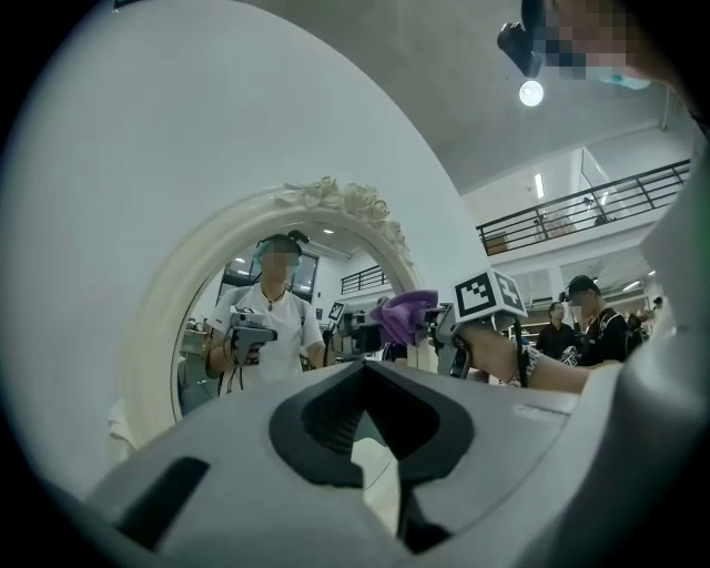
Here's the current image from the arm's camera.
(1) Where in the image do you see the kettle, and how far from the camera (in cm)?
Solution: I can't answer that: there isn't a kettle in the photo.
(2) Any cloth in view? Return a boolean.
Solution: true
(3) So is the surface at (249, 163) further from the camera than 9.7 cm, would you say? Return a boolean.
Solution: true
